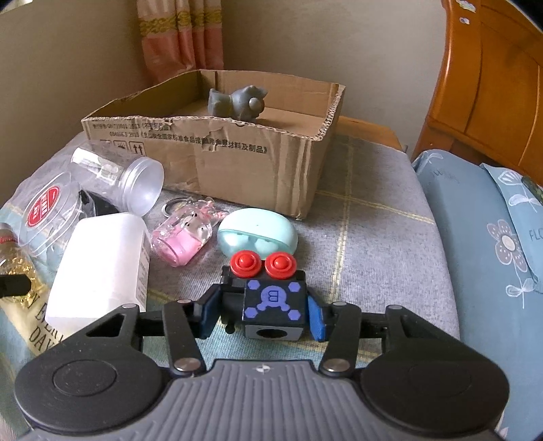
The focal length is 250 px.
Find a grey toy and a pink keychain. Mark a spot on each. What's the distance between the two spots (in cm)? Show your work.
Grey toy: at (244, 104), depth ≈ 28.0 cm
Pink keychain: at (185, 231), depth ≈ 17.3 cm
Difference across the image ≈ 15.8 cm
Depth difference = 28.0 - 17.3 = 10.7 cm
Distance = √(difference across the image² + depth difference²) = √(15.8² + 10.7²) = 19.1 cm
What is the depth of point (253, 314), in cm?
11.9
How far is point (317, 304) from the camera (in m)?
0.111
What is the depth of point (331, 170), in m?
0.278
